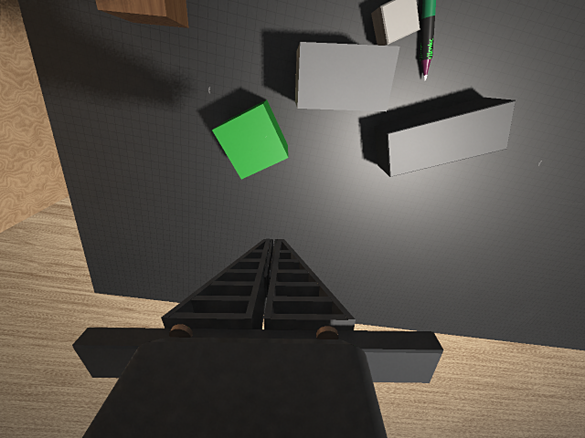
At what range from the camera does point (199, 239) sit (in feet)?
1.128

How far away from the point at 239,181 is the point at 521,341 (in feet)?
2.000

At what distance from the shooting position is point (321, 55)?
7.29 inches

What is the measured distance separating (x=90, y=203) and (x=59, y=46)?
0.168 m

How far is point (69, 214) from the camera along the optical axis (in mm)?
1178

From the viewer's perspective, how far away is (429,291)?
1.329ft

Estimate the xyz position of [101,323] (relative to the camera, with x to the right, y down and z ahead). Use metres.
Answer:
(-1.208, 0.663, 1.564)

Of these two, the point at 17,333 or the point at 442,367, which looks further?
the point at 442,367

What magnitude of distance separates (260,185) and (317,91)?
0.139 m

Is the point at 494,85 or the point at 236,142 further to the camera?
the point at 494,85

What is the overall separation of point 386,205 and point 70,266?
5.531 ft

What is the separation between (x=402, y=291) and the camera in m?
0.404

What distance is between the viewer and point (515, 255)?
1.220 ft

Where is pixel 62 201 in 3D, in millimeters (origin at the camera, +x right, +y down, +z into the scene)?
(-1064, -83, 1142)

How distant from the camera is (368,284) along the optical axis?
394 mm

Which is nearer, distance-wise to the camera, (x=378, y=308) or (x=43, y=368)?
(x=378, y=308)

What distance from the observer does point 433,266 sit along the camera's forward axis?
0.379 m
